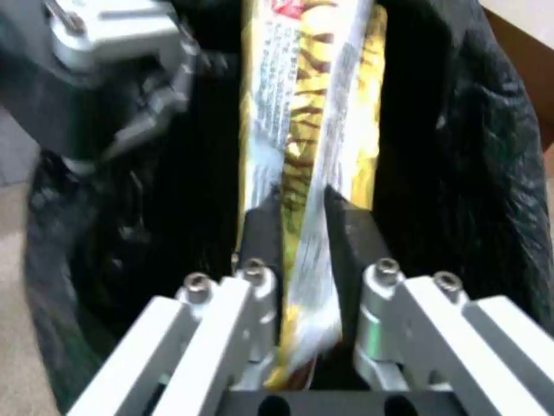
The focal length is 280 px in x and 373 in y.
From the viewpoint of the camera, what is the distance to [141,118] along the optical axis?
0.545ft

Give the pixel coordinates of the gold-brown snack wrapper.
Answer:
[306, 139]

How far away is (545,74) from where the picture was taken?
778mm

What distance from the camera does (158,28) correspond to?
15.3 centimetres
